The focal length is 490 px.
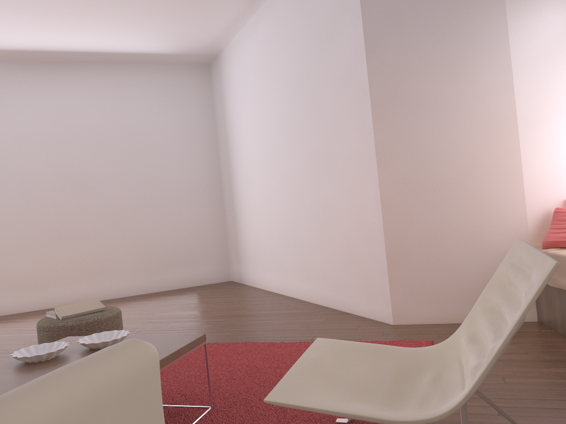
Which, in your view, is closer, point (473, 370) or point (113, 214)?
point (473, 370)

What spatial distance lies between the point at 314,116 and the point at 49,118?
3.90 metres

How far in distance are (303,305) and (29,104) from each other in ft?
14.7

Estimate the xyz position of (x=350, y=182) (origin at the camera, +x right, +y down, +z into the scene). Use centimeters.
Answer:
(57, -25, 413)

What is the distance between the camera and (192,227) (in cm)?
712

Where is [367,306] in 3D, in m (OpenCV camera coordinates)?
(0.70, 0.79, 4.07)

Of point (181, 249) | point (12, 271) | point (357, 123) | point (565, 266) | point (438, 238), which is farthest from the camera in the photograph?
point (181, 249)

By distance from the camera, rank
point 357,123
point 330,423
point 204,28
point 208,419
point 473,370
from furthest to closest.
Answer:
point 204,28 → point 357,123 → point 208,419 → point 330,423 → point 473,370

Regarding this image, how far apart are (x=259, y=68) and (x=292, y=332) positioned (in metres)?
3.16

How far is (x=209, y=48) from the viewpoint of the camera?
6.61 m

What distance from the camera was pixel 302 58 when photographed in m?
4.68

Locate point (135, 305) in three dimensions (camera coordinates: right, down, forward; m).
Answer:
(-1.79, 1.14, 5.94)

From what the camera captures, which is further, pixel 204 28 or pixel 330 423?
pixel 204 28

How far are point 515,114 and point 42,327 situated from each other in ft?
12.2

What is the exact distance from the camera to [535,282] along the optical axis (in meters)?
1.35

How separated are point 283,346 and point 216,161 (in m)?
4.34

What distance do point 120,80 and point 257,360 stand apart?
5.07 meters

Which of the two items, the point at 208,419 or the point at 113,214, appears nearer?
the point at 208,419

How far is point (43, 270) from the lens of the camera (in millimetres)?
6398

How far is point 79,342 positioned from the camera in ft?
7.73

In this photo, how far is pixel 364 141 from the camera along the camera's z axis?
3.89 m

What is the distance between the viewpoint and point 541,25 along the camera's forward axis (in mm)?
3433

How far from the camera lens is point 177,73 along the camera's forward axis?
280 inches
